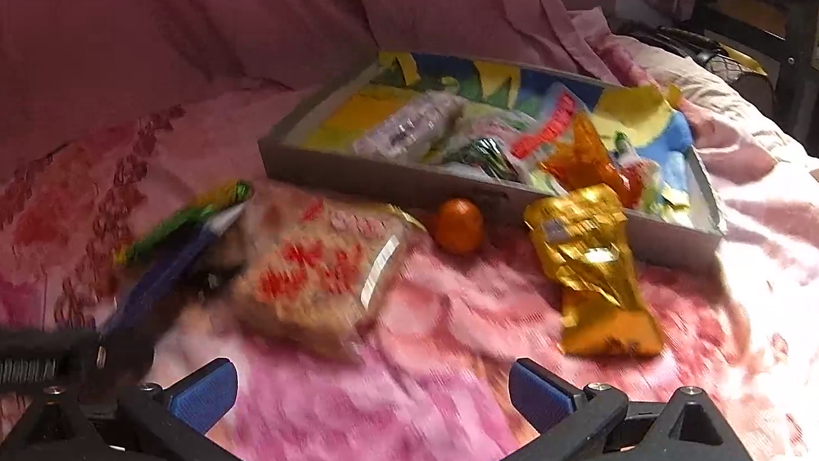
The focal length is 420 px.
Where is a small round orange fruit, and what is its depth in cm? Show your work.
Position in the image: (460, 221)
Edge pixels: (459, 198), (459, 254)
Size in the image = 254 − 198 = 56 px
Actual size ≈ 3.5 cm
Distance from the camera = focal length × actual size ÷ size in the image = 420 × 3.5 ÷ 56 = 26.2 cm
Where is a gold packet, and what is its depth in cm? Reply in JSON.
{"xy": [579, 239], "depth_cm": 22.5}
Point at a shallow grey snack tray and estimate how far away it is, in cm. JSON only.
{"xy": [407, 185], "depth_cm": 28.6}
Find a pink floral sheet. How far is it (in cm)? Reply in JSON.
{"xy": [25, 251], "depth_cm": 27.9}
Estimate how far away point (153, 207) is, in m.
0.31
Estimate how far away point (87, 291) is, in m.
0.24
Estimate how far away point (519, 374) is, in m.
0.12
